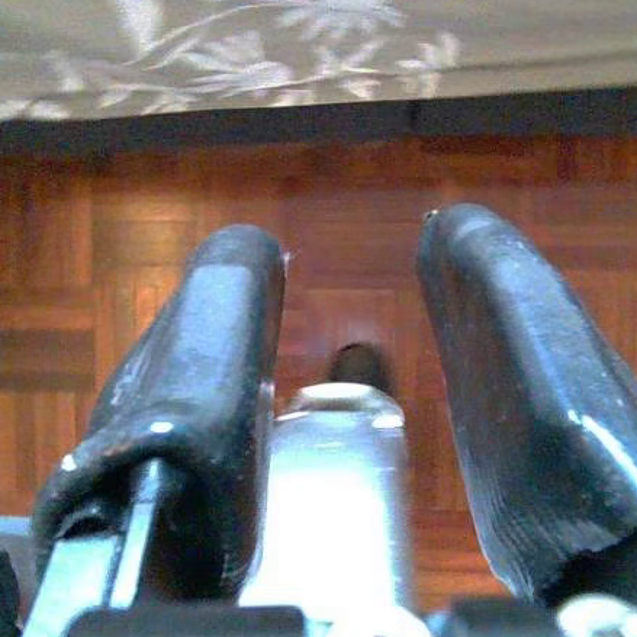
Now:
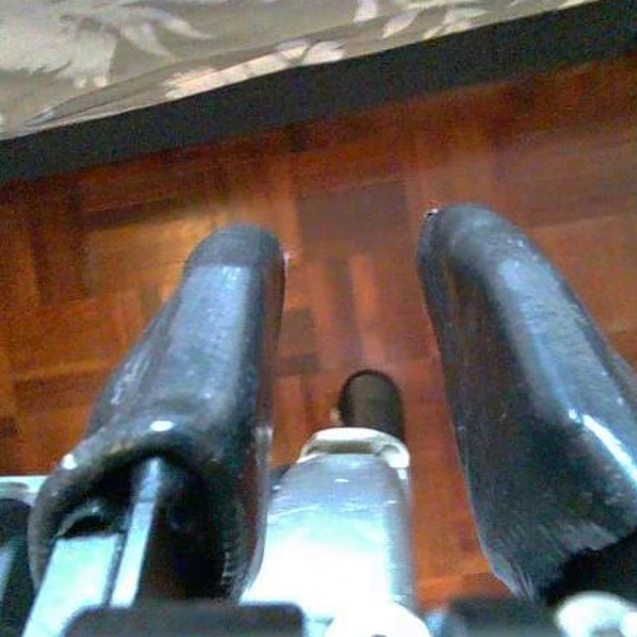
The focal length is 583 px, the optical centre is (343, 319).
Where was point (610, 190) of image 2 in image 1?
[383, 262]
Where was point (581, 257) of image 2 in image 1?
[348, 321]
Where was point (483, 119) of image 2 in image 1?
[275, 177]
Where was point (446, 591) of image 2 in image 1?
hidden
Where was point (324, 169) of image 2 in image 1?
[121, 200]
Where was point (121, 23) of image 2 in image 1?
out of view
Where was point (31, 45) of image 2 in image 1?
out of view
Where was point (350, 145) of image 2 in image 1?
[148, 182]
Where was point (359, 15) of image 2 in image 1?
[68, 83]
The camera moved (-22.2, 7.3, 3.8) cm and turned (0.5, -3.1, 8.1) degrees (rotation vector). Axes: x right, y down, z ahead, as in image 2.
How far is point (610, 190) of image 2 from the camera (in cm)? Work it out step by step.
Match in image 1: (383, 262)
Lens distortion: small
With the camera's turn undone = (383, 262) rotated by (-0.5, 3.1, -8.1) degrees = (407, 260)
Parallax in x = 407 − 610 = -203 px
Pixels from centre = 407 − 343 = 64 px
Depth = (focal length × move right − pixels from centre × move ahead) ÷ parallax = (583 × (-22.2) − 64 × 3.8) ÷ (-203) = (-12942.6 − 243.2) ÷ (-203) = -13185.8 ÷ (-203) = 65.0 cm
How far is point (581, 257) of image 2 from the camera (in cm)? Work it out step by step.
Match in image 1: (348, 321)
Lens distortion: small
With the camera's turn undone = (348, 321) rotated by (-0.5, 3.1, -8.1) degrees = (380, 323)
Parallax in x = 380 − 581 = -201 px
Pixels from centre = 380 − 343 = 37 px
Depth = (focal length × move right − pixels from centre × move ahead) ÷ parallax = (583 × (-22.2) − 37 × 3.8) ÷ (-201) = (-12942.6 − 140.6) ÷ (-201) = -13083.2 ÷ (-201) = 65.1 cm
